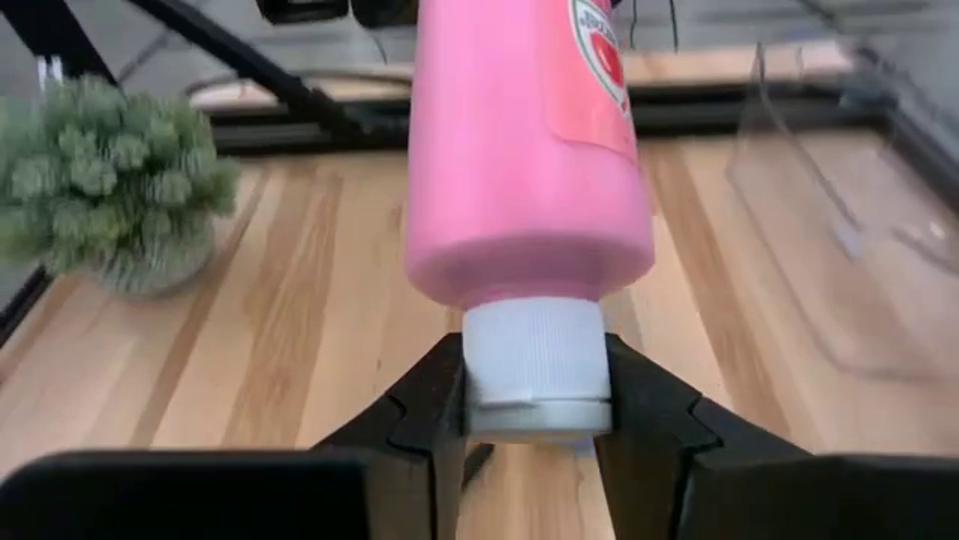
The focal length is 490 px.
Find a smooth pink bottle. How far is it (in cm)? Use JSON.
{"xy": [531, 240], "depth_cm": 8.7}
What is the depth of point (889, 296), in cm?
33.0
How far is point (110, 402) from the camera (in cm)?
30.8
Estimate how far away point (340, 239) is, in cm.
39.7
